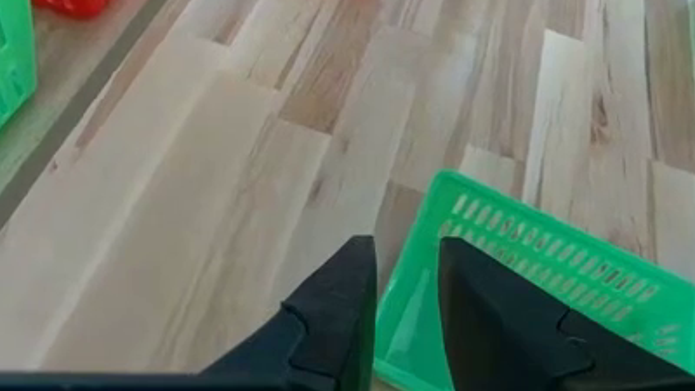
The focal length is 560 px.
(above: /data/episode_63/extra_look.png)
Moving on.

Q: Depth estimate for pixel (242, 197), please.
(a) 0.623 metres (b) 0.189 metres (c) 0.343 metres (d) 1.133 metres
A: (c)
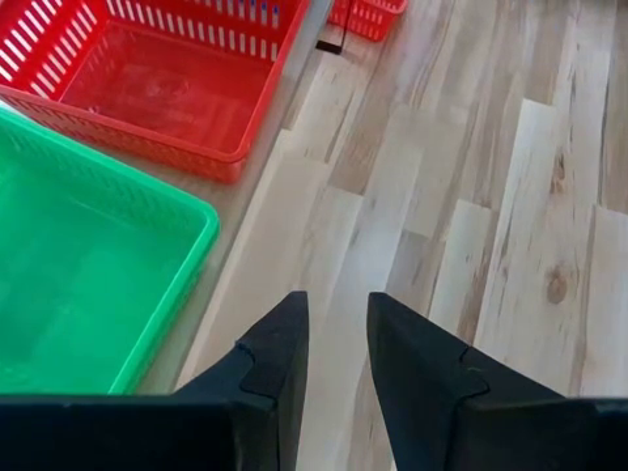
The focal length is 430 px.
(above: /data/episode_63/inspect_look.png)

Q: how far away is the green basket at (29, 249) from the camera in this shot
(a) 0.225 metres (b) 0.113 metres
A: (a)
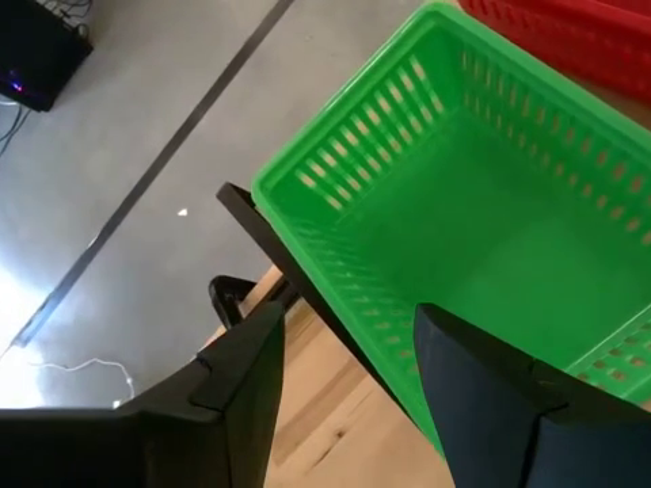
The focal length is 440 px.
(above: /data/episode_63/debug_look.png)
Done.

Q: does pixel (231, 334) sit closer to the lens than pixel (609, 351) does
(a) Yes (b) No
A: (a)
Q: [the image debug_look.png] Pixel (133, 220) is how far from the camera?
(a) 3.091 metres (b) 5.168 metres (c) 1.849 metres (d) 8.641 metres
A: (c)
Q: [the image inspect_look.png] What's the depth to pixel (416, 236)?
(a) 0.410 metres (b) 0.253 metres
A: (a)
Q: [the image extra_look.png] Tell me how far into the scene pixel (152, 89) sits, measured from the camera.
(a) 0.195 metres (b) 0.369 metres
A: (b)
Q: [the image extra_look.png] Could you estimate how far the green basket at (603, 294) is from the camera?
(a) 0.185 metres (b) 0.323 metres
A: (b)
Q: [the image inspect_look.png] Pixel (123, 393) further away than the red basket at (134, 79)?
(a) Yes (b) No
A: (b)
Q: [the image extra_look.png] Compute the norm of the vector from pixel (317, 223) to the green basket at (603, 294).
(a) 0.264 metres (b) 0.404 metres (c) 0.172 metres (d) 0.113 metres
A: (c)
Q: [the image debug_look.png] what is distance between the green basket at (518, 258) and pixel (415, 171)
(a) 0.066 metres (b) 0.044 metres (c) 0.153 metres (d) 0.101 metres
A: (a)
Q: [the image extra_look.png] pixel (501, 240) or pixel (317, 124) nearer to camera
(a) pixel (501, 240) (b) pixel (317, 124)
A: (a)
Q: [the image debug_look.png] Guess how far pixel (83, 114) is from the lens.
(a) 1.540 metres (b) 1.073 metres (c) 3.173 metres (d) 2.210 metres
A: (d)
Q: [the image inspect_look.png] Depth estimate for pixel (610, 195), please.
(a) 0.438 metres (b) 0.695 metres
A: (a)
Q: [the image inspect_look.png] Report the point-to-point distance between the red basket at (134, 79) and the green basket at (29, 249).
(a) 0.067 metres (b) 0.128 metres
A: (b)
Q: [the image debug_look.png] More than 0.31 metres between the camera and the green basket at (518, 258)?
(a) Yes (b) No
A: (b)
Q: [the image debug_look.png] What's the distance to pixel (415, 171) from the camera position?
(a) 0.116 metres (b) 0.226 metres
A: (b)
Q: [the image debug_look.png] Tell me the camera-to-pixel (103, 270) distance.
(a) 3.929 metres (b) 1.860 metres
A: (b)
